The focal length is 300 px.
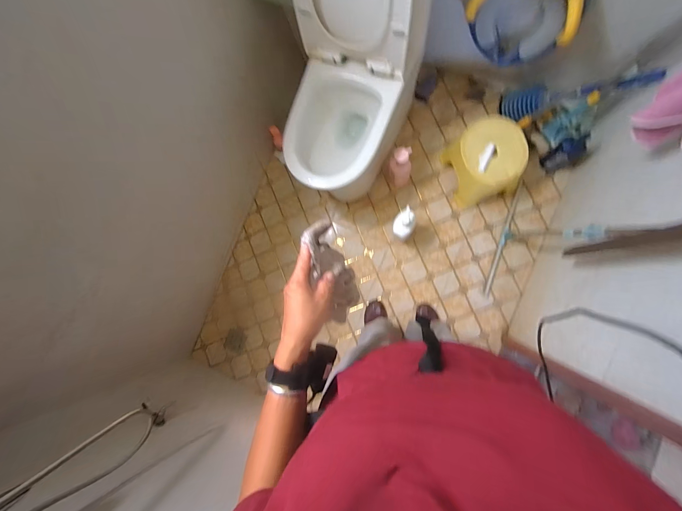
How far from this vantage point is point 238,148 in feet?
4.358

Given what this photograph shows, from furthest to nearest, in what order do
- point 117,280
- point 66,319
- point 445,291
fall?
1. point 445,291
2. point 117,280
3. point 66,319

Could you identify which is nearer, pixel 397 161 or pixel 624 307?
pixel 624 307

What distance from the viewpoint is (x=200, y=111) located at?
1092mm

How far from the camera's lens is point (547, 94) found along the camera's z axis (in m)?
1.114

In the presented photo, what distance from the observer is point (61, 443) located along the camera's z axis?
923 mm

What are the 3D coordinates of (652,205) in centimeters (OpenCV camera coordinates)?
(81.1, -13.2, 76.7)

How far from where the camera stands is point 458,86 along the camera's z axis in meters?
1.320

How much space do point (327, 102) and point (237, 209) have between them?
0.664 meters

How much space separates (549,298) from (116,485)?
4.475 feet

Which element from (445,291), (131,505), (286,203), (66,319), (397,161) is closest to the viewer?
(131,505)

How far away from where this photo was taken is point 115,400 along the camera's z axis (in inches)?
41.45

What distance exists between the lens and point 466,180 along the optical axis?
3.753ft

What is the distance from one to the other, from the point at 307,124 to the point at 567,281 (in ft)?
3.387

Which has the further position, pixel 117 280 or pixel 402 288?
pixel 402 288

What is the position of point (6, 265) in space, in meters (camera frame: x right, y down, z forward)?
(-0.692, 0.020, 0.612)

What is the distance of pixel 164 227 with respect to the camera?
1.075 meters

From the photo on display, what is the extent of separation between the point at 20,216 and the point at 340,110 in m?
0.981

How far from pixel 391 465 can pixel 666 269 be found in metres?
0.810

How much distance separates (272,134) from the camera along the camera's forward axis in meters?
1.305

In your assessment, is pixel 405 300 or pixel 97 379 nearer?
pixel 97 379

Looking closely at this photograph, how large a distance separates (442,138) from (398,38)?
1.853 feet

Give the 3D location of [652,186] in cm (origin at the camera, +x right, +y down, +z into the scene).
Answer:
(82.6, -18.3, 78.2)
